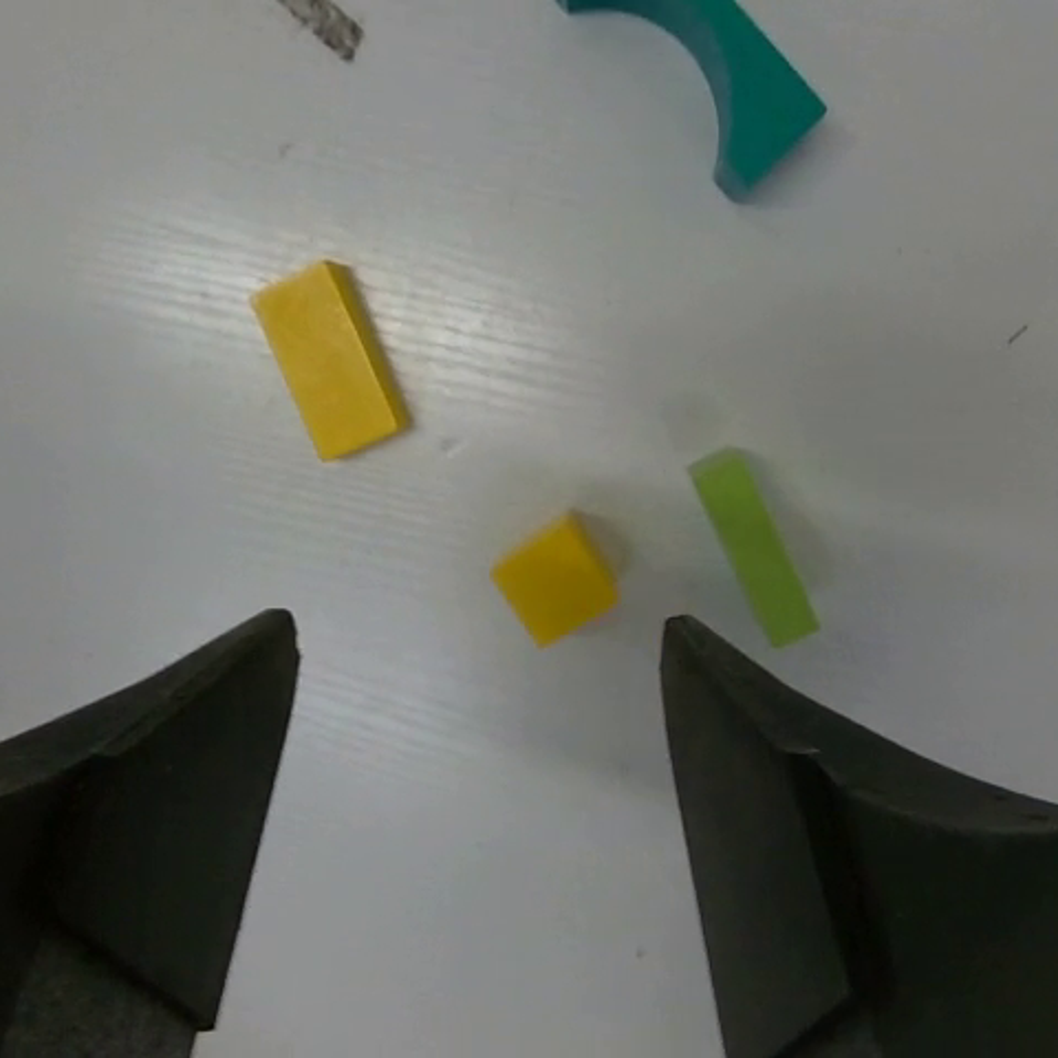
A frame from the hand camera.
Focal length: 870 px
Suppose the lime-green block seen at column 721, row 474 is centered in the frame; which way should the camera turn to center the smaller yellow block seen at column 556, row 578 instead, left or right?

left

If you subtract the horizontal image position of the smaller yellow block seen at column 556, row 578 from that of the lime-green block seen at column 721, row 474, measured from the left edge, is the result positive?

yes

